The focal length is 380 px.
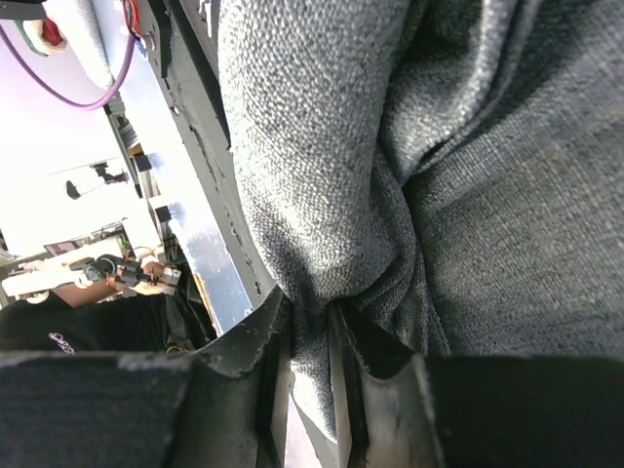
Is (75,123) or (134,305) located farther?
(75,123)

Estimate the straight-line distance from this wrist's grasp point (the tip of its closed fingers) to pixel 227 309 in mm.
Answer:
379

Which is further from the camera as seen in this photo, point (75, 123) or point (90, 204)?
point (90, 204)

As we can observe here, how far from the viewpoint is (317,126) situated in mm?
88

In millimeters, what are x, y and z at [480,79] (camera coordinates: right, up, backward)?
(33, 32, -77)

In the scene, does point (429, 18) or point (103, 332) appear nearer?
point (429, 18)

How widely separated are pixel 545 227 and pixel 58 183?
2.771 metres

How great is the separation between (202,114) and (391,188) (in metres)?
0.218

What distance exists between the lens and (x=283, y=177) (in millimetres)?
99

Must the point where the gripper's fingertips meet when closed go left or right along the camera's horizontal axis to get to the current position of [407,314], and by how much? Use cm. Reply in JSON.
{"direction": "right", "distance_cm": 3.1}

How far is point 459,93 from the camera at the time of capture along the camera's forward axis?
0.083m

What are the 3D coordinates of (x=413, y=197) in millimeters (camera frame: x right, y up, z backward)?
(29, 12, -112)

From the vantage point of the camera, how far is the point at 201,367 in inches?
1.52

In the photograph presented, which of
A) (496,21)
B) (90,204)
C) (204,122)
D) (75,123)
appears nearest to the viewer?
(496,21)

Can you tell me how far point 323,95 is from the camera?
0.084 metres

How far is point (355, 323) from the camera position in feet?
0.319

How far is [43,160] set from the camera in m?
2.163

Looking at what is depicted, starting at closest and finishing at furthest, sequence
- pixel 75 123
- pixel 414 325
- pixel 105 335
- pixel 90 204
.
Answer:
pixel 414 325 < pixel 105 335 < pixel 75 123 < pixel 90 204

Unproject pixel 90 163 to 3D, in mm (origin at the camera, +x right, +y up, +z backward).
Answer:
(-1375, 456, -2304)

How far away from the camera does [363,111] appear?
0.087 m

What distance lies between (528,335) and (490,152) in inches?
1.86

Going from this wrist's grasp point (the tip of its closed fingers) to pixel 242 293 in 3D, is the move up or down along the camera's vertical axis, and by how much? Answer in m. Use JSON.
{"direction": "down", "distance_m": 0.035}

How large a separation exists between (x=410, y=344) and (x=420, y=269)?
1.02 inches

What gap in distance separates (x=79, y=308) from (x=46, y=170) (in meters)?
1.621

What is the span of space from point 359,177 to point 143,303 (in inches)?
44.28

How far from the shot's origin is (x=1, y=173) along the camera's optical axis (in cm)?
209.0

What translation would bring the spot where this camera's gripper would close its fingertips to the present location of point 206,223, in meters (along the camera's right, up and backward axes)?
(-0.119, 0.035, -0.271)
